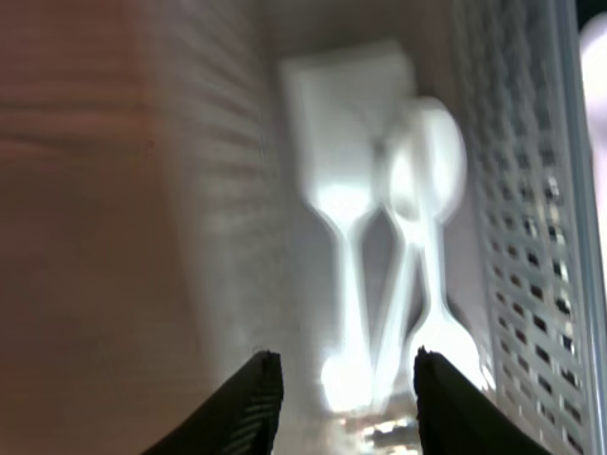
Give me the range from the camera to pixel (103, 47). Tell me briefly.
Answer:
Measured from the camera, pixel (103, 47) is 23.4 cm away.
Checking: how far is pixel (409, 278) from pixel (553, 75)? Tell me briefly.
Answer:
In the real scene, pixel (409, 278) and pixel (553, 75) are separated by 12.7 cm, point to point.
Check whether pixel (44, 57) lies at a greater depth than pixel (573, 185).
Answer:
Yes
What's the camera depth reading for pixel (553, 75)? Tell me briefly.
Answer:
Pixel (553, 75) has a depth from the camera of 13.1 cm.
